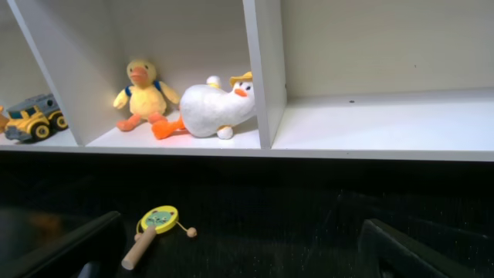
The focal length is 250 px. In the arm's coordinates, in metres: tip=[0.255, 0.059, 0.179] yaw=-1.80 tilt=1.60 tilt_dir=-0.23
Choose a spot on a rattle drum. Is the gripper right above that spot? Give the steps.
Rattle drum: pixel (154, 228)
Spot straight below the gripper: below the image
Offset right in the image: about -0.149 m
Offset up in the image: about 0.169 m
Image right, in the arm's axes = (cos(yaw), sin(yaw)) = (cos(-1.80), sin(-1.80)) = (-0.227, -0.974)
Image up, in the arm's axes = (-sin(yaw), cos(yaw)) = (0.974, -0.227)
Move = offset right * image right + offset up * image up = -0.149 * (-0.227, -0.974) + 0.169 * (0.974, -0.227) = (0.198, 0.107) m
Target = tip + move = (0.255, 0.059) + (0.198, 0.107) = (0.453, 0.166) m
Length of the move = sqrt(0.198^2 + 0.107^2) = 0.225 m
Lined up (within 0.02 m)? 0.225 >= 0.02, so no
